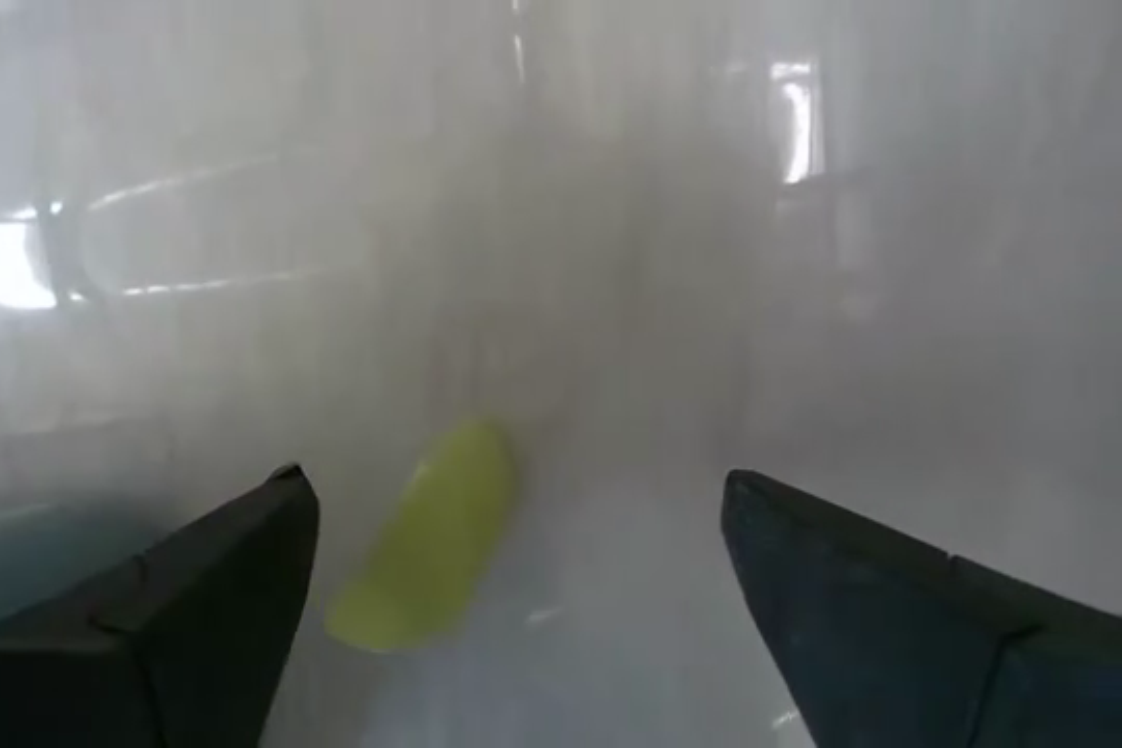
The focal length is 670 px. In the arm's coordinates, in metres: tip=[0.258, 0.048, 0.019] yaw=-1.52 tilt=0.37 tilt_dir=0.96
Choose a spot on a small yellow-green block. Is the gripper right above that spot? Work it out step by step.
Small yellow-green block: pixel (426, 539)
Spot straight below the gripper: (553, 460)
Gap right in the image: about -0.026 m
Gap up in the image: about -0.018 m
Image right, in the arm's axes = (cos(yaw), sin(yaw)) = (cos(-1.52), sin(-1.52)) = (0.051, -0.999)
Image up, in the arm's axes = (-sin(yaw), cos(yaw)) = (0.999, 0.051)
Move = gap right * image right + gap up * image up = -0.026 * (0.051, -0.999) + (-0.018) * (0.999, 0.051) = (-0.019, 0.025) m
Goal = tip + move = (0.258, 0.048) + (-0.019, 0.025) = (0.239, 0.073) m
Length of the move = sqrt((-0.019)^2 + 0.025^2) = 0.031 m
Lined up (within 0.02 m)? 0.031 >= 0.02, so no
